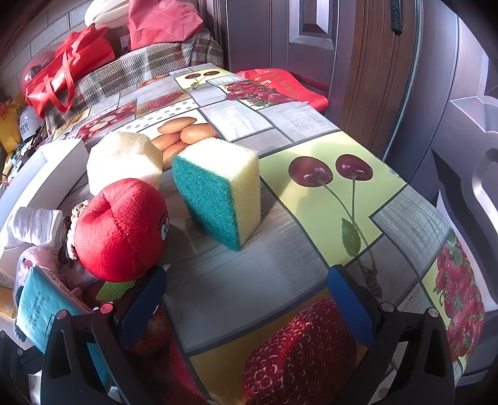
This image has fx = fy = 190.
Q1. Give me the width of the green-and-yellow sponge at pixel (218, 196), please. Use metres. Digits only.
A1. 0.047

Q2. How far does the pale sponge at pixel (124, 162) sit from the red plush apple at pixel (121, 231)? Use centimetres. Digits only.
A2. 5.1

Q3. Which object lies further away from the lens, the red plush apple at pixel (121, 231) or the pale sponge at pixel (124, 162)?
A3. pale sponge

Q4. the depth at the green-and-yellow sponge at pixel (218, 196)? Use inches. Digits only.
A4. 3.5

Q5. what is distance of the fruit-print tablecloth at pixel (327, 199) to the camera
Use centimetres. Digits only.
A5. 14.1

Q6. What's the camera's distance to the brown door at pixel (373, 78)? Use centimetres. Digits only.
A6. 19.9

